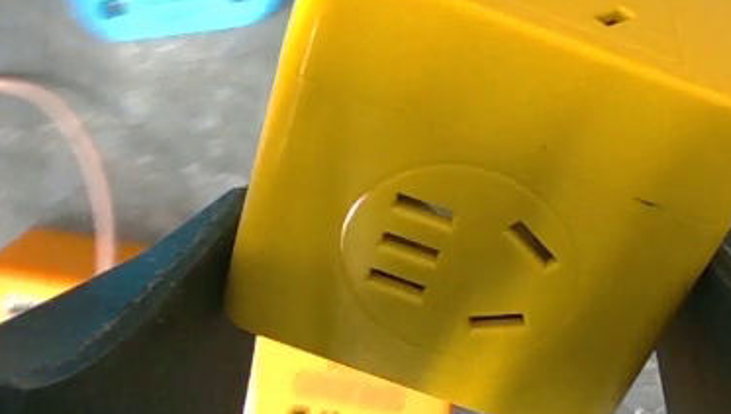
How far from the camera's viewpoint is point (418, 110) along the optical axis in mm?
104

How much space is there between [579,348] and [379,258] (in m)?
0.031

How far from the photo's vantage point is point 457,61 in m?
0.100

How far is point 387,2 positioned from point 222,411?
0.062 m

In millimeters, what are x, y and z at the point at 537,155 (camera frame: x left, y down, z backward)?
(-22, -6, -105)

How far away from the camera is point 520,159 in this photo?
0.105 metres

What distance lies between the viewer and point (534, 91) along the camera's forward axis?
0.329 feet

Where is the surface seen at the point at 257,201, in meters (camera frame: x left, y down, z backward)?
(0.014, -0.001, -0.116)

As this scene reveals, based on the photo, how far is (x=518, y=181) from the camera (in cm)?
10.7

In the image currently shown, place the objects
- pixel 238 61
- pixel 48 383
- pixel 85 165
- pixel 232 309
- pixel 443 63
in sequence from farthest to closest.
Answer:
1. pixel 85 165
2. pixel 238 61
3. pixel 232 309
4. pixel 443 63
5. pixel 48 383

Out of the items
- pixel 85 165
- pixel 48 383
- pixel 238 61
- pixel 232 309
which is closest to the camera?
pixel 48 383

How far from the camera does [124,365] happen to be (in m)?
0.090

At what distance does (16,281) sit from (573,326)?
213 mm

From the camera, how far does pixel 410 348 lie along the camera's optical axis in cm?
12.3

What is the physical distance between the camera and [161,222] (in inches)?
11.69

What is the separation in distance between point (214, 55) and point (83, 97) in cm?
4.8

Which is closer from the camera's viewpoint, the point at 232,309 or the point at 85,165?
the point at 232,309

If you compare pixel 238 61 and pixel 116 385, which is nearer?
pixel 116 385

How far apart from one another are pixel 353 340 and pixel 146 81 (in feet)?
0.582

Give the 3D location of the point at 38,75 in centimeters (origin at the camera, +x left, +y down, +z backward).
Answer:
(10.5, -4.3, -28.5)

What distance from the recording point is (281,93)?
0.108m

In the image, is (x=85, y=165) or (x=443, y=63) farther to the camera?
(x=85, y=165)
